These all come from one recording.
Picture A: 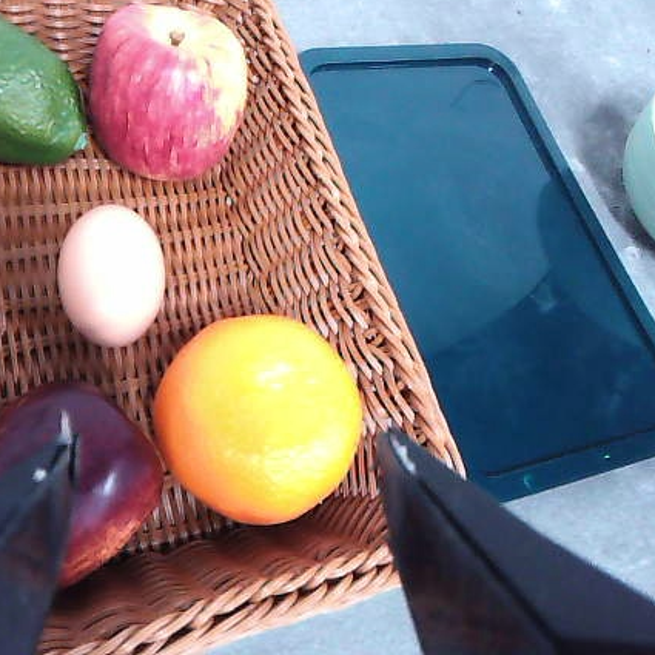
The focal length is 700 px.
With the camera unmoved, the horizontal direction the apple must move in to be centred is right.
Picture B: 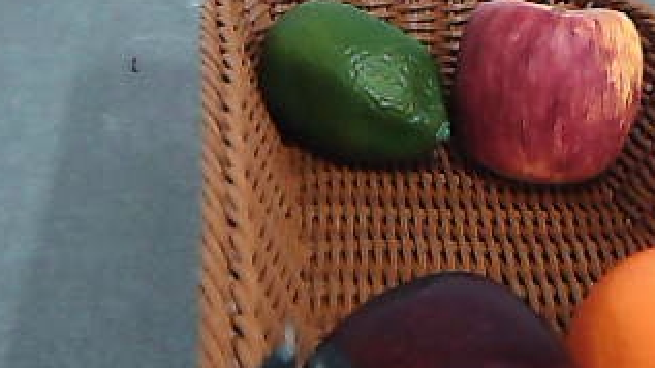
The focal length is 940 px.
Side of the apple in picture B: right.
